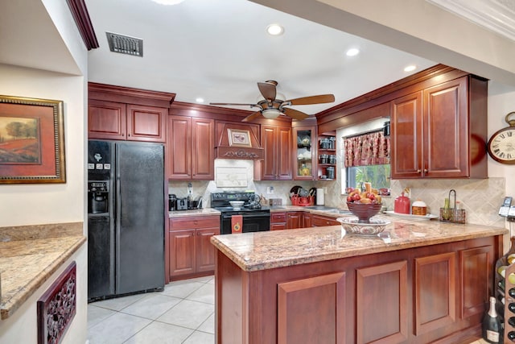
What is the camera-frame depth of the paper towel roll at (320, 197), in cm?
474.2
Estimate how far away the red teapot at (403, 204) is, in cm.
315.2
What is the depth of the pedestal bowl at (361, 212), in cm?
188.8
